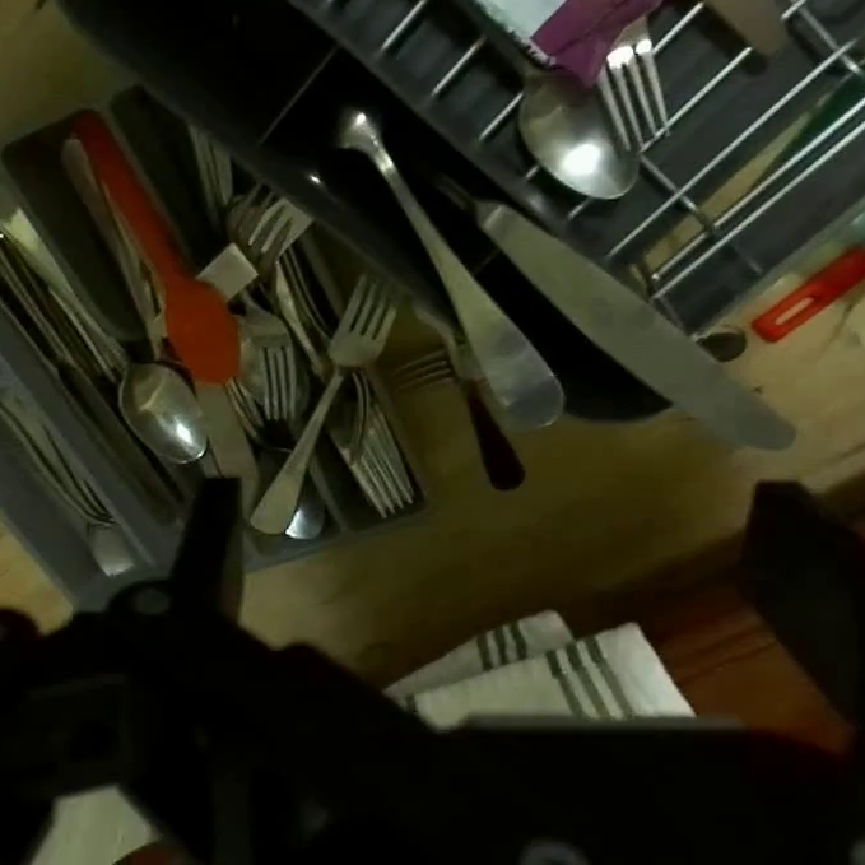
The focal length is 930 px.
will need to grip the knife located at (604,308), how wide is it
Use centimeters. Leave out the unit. 2.2
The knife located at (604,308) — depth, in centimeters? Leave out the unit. 33.5
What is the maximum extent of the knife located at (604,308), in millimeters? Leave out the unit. 143
